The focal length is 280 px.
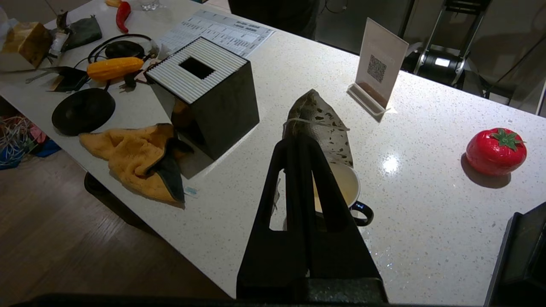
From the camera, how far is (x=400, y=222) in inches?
17.31

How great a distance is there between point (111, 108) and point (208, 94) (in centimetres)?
35.9

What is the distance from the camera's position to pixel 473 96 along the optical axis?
568mm

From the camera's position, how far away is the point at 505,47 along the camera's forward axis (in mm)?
1492

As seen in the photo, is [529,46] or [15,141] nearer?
[529,46]

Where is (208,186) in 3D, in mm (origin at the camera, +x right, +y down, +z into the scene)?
(-117, 59, 514)

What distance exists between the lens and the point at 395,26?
1.682m

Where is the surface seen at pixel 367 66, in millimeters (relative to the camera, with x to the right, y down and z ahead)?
(195, -179, 560)

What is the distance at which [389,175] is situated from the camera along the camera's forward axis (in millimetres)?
488

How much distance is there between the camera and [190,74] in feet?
1.521

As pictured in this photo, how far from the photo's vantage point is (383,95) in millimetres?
551

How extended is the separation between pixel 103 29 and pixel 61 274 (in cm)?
116.9

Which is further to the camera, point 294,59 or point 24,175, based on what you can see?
point 24,175

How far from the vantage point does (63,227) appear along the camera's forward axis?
4.818ft

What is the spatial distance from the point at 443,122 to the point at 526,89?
1.266 metres

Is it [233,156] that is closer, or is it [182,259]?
[233,156]

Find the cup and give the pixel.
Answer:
[346,187]

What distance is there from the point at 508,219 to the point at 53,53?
1147 millimetres
